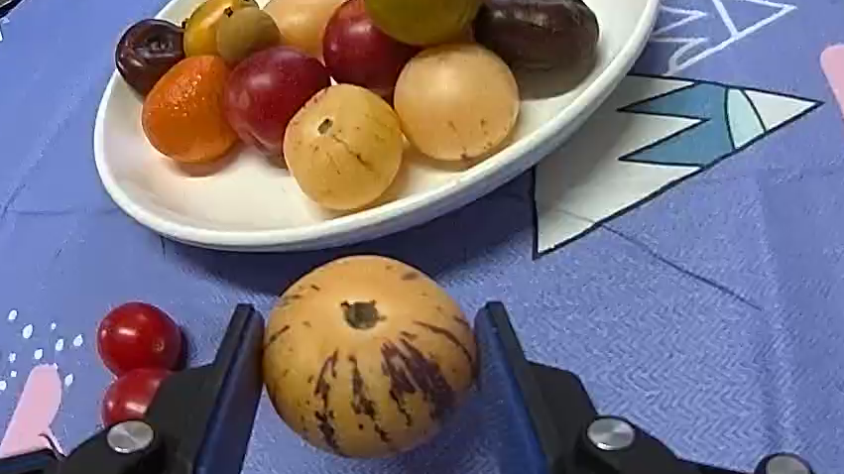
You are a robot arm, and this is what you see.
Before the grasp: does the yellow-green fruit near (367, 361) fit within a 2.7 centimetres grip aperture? No.
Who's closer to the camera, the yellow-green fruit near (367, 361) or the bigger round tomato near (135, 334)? The yellow-green fruit.
